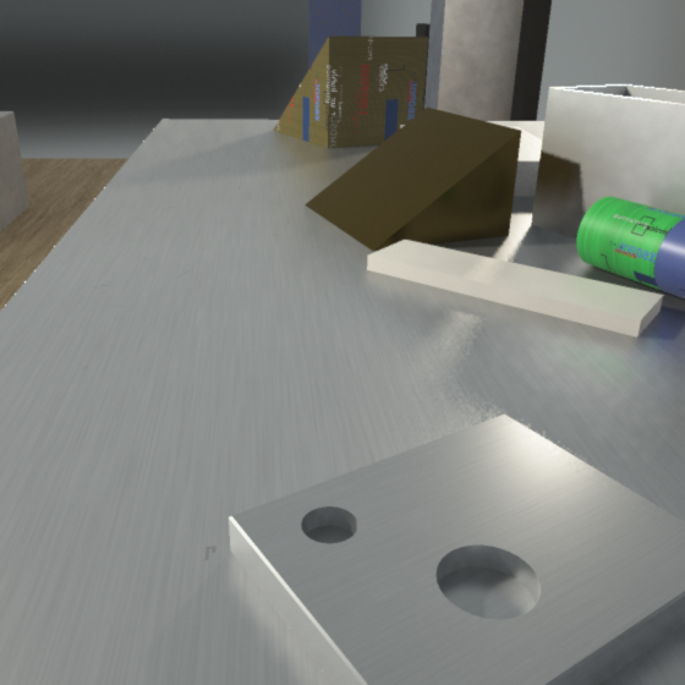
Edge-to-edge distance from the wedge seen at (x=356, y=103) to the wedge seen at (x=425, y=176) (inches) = 7.1
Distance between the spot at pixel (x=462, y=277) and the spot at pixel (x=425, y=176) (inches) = 4.0
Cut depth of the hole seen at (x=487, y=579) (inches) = 0.2
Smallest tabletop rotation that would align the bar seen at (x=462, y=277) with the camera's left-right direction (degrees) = 36
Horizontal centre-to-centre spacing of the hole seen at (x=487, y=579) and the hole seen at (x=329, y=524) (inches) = 1.4
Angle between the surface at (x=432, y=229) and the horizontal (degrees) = 90
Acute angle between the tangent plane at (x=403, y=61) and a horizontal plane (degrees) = 90
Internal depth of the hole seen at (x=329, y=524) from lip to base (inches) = 0.2
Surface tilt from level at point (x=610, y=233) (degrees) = 71
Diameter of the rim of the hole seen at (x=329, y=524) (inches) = 0.5
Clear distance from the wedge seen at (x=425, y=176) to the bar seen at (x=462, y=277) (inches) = 0.3
